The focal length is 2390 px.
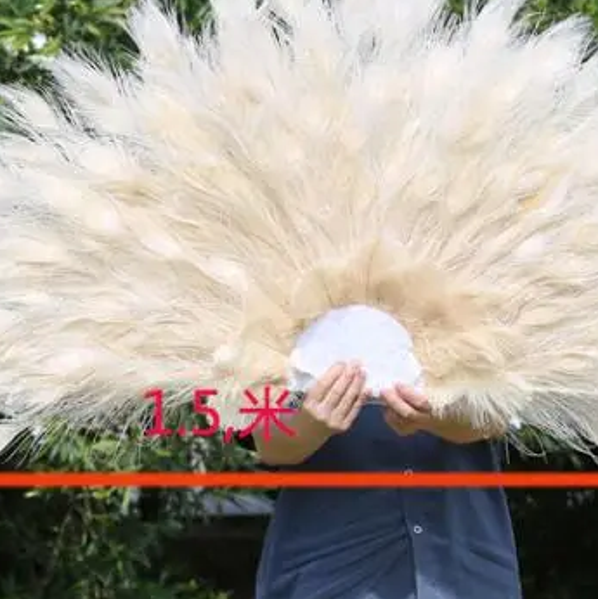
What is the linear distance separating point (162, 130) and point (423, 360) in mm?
607

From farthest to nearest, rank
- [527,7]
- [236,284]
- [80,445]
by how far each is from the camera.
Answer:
[527,7]
[80,445]
[236,284]

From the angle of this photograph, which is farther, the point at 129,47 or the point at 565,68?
the point at 129,47

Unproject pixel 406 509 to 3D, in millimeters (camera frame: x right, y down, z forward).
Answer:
(180, 353, 3998)

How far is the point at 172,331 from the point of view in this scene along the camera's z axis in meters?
3.97

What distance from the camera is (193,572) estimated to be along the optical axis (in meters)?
11.8

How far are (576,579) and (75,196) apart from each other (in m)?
7.15

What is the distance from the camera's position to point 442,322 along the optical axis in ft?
12.9

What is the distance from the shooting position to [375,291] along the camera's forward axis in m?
3.92

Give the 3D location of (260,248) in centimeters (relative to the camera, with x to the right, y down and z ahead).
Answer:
(-6, -9, 398)

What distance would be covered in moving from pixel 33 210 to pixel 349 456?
2.30 ft

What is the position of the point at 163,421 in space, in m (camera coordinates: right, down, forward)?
(-0.24, 0.21, 4.20)

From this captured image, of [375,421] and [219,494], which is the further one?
[219,494]

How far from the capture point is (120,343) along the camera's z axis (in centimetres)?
398

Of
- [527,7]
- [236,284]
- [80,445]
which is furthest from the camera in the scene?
[527,7]

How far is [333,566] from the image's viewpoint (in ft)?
13.0

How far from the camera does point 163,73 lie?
412 centimetres

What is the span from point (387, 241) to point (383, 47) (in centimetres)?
38

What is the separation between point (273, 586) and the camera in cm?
403

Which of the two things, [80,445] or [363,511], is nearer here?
[363,511]

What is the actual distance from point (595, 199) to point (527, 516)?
23.2 ft

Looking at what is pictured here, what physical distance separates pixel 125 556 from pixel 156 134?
175 inches

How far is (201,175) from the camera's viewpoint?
13.2 ft
